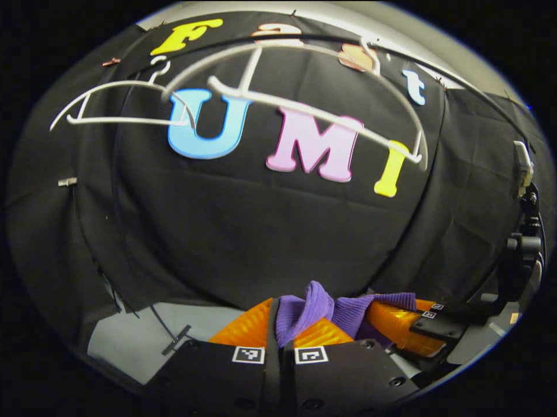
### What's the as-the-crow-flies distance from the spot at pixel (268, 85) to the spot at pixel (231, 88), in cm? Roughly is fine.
roughly 14 centimeters

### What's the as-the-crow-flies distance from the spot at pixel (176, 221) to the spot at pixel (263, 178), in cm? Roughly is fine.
roughly 43 centimeters

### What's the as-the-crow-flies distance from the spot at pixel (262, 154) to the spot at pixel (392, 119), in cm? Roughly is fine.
roughly 63 centimeters

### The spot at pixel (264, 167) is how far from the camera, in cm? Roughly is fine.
roughly 66 centimeters

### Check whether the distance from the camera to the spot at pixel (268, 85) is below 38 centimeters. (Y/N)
N

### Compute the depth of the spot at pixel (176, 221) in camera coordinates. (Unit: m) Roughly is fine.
roughly 0.71 meters

